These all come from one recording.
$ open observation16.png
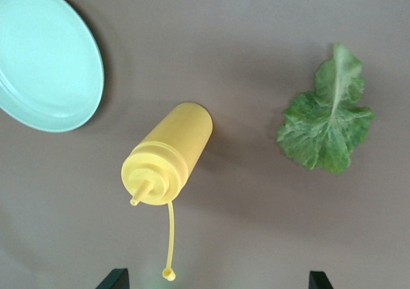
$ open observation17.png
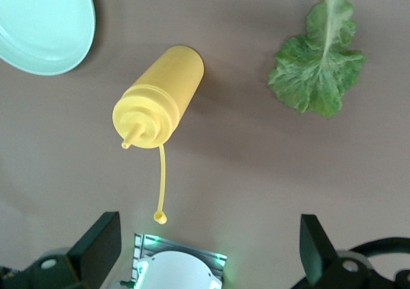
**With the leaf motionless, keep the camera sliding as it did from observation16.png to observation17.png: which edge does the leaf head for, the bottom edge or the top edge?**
the top edge

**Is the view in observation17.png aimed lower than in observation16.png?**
yes

